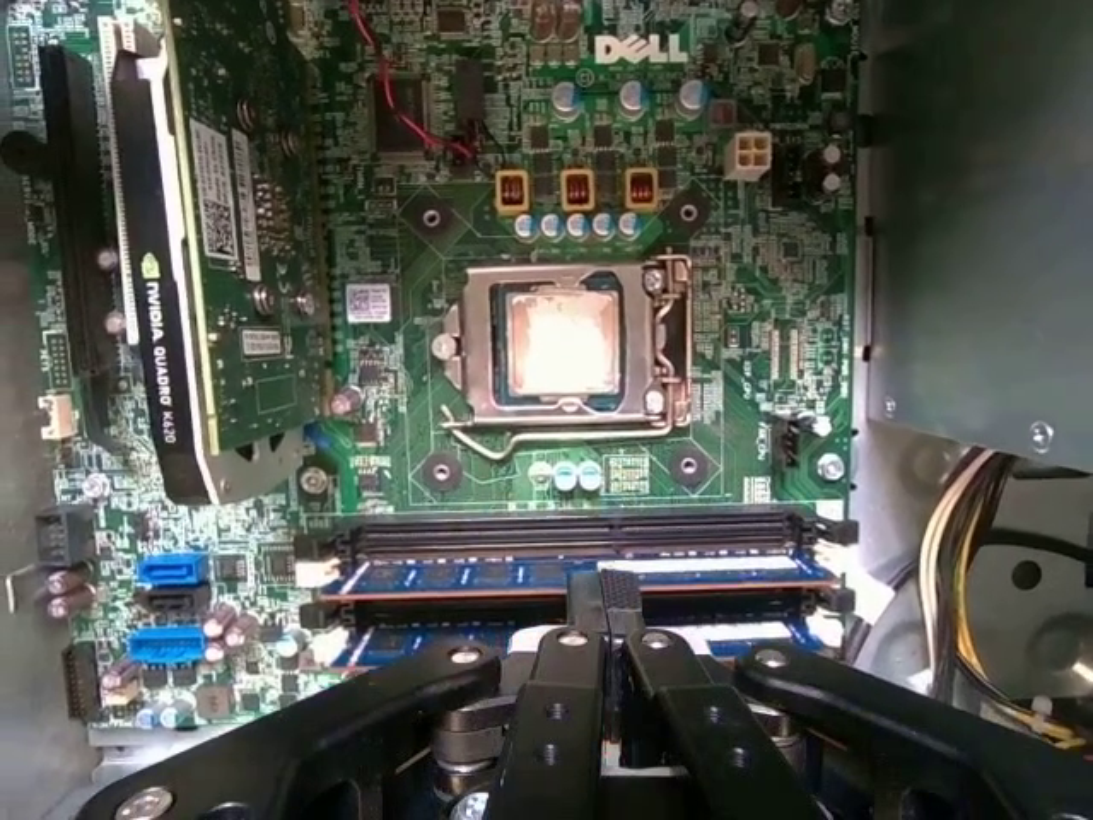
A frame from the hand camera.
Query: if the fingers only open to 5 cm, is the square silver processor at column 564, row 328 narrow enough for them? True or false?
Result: true
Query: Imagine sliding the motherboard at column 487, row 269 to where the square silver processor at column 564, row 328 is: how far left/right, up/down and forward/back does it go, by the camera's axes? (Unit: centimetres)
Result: right: 2.2 cm, down: 1.7 cm and forward: 0.1 cm
